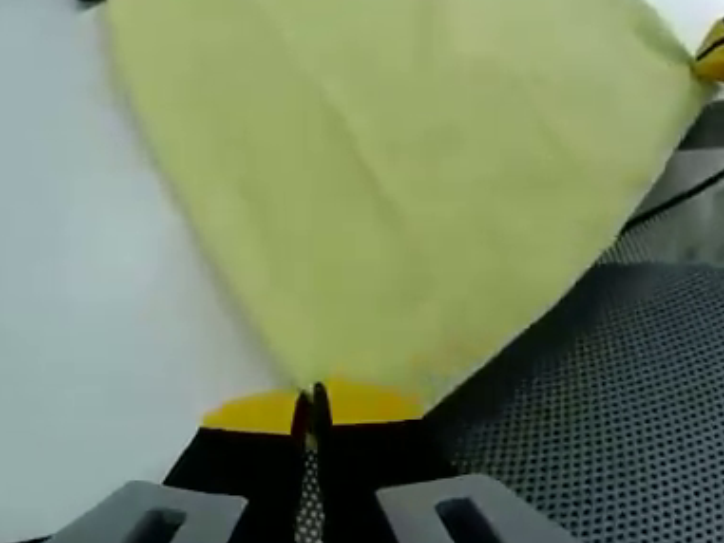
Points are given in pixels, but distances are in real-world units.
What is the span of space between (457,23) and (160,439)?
0.237m

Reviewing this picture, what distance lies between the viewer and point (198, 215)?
0.139m

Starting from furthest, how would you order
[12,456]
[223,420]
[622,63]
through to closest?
[622,63]
[12,456]
[223,420]

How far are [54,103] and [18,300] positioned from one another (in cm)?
9.0

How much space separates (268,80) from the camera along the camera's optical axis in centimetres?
15.2

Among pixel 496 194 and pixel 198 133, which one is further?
pixel 496 194

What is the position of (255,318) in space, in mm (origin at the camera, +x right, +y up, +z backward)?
(-37, -17, -138)

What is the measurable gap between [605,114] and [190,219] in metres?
0.231

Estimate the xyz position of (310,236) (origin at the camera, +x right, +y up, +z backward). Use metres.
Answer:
(-0.019, 0.013, -0.148)

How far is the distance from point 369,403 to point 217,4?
17.9 centimetres

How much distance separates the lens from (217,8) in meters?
0.149

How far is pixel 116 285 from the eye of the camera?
133mm

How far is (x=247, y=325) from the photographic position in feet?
0.474

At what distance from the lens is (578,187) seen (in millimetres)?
184

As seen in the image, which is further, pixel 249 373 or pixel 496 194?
pixel 496 194

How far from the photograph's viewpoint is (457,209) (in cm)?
16.2

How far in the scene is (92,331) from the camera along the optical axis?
130 millimetres

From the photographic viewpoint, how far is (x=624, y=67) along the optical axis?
0.686 feet

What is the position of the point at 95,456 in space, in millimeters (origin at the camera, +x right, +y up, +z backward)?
(-102, -81, -126)

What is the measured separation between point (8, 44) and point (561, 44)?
0.317m

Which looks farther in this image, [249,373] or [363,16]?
[363,16]

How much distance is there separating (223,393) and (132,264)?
6.0cm

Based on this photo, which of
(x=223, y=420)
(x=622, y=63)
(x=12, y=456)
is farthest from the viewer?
(x=622, y=63)
